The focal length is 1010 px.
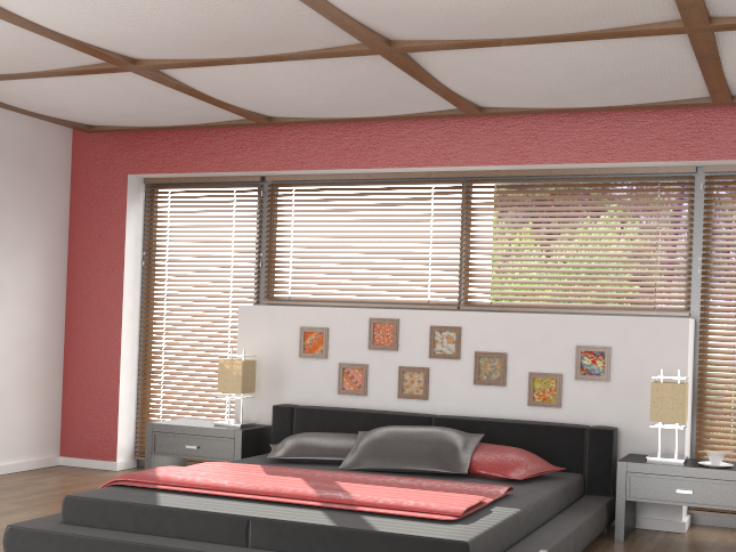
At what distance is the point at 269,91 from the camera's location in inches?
217

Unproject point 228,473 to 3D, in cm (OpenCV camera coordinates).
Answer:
(-66, 94, 480)

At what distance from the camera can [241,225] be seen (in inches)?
280

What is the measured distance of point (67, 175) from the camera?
746 cm

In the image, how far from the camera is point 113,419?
722 cm

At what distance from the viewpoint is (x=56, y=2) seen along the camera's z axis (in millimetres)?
4192

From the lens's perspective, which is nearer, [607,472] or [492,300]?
[607,472]

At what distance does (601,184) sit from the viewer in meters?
6.12

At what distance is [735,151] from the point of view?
18.5ft

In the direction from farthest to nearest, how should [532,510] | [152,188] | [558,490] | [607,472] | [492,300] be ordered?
[152,188] → [492,300] → [607,472] → [558,490] → [532,510]

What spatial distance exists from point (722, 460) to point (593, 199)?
1.74 m

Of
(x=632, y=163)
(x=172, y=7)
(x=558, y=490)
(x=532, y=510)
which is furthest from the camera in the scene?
(x=632, y=163)

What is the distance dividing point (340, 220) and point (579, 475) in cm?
237

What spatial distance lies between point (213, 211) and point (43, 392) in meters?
1.76

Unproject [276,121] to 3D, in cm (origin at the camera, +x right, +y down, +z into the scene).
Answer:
(-58, -98, 649)

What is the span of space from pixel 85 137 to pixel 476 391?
137 inches

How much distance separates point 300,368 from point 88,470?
5.98 feet

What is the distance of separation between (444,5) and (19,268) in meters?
4.22

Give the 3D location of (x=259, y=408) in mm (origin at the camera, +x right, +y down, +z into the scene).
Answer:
(-710, 874, 6643)

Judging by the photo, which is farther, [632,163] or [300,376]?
[300,376]

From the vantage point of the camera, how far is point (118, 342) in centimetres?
724

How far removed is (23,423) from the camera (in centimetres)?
705

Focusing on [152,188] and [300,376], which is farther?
[152,188]
